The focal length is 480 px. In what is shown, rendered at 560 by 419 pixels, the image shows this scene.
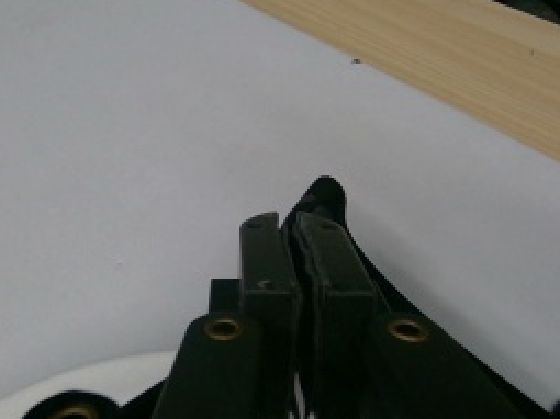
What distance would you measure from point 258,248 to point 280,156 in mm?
90

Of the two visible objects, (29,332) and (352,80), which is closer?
(29,332)

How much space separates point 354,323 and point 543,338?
0.085 meters

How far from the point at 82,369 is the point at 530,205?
0.149 metres

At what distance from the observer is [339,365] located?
77mm

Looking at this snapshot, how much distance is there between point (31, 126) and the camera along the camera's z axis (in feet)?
0.654

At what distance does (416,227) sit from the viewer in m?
0.157

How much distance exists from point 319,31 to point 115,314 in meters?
0.181

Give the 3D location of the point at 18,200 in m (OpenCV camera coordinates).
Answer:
(-0.101, -0.003, 0.176)

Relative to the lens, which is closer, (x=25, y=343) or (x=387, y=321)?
(x=387, y=321)

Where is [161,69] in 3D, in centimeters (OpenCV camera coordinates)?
(-5.4, -6.4, 21.3)

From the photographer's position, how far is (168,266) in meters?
0.154

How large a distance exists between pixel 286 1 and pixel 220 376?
25.2 centimetres

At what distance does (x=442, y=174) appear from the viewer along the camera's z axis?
0.552 ft

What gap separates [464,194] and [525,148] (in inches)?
1.21

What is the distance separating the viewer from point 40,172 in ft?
0.601

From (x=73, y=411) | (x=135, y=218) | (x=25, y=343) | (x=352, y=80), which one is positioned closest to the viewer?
(x=73, y=411)

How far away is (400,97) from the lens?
19.1cm

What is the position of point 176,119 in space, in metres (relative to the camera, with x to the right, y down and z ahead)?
(-0.043, -0.037, 0.194)

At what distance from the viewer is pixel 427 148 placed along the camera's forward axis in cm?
17.5

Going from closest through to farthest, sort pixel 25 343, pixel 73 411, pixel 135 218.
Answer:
pixel 73 411 < pixel 25 343 < pixel 135 218

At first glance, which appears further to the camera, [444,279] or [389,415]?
[444,279]

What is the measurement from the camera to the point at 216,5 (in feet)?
0.780
